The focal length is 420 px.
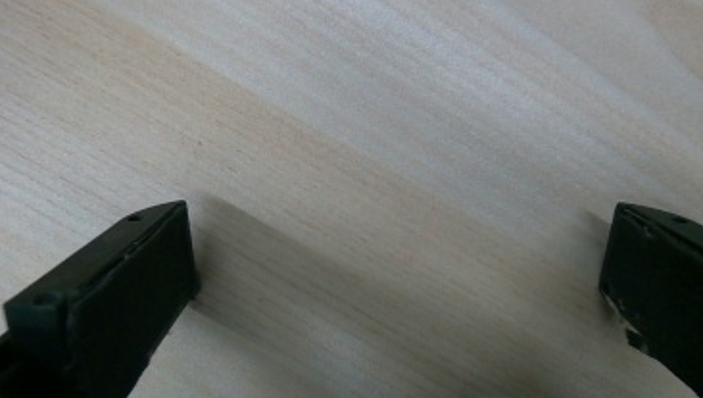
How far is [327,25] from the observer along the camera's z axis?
3.99 inches

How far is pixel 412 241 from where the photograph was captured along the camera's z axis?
0.101 metres

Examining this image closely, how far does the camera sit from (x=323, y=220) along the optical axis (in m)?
0.101

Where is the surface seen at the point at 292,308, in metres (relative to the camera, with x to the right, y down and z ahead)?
(-0.014, 0.026, 0.102)

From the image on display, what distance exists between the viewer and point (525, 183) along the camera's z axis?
0.328 ft

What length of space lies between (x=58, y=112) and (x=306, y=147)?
0.062m

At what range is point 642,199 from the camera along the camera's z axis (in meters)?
0.099

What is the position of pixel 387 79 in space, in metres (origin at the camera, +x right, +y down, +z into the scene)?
(0.009, -0.029, 0.101)

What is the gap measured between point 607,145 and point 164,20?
113 mm

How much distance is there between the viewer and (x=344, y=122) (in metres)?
0.101

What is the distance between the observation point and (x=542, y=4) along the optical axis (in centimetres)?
10.0

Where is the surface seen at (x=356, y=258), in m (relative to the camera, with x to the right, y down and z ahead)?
(0.001, 0.014, 0.101)

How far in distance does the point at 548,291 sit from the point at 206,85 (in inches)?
3.81

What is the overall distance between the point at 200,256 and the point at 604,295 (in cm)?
9.7

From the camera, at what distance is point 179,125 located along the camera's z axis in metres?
0.102

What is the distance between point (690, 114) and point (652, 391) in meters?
0.068

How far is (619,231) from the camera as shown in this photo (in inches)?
3.20

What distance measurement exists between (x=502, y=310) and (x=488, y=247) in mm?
16
